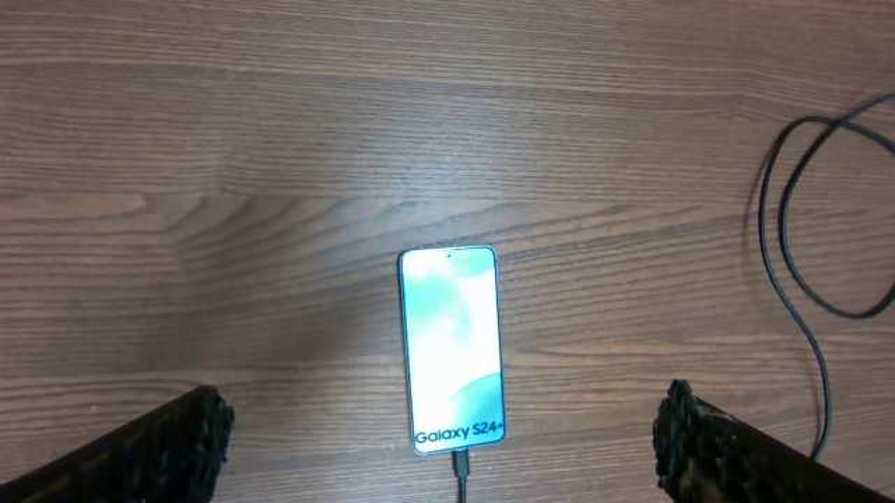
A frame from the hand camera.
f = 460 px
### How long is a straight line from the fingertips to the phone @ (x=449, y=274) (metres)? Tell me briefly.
Distance from the fingertips to the phone: 0.253 m.

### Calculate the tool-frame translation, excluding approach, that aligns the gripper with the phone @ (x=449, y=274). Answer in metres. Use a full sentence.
You'd move 0.001 m right and 0.096 m down.

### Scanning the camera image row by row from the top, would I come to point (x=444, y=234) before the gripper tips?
Yes.

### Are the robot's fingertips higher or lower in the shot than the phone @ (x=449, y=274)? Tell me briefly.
In the shot, the robot's fingertips appear lower than the phone @ (x=449, y=274).

